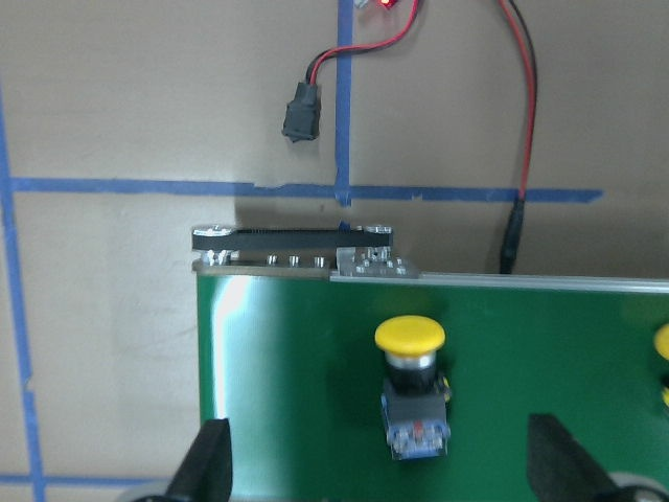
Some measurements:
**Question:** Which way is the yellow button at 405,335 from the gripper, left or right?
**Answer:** Right

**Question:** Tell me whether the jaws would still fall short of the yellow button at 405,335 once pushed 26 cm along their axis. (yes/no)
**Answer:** No

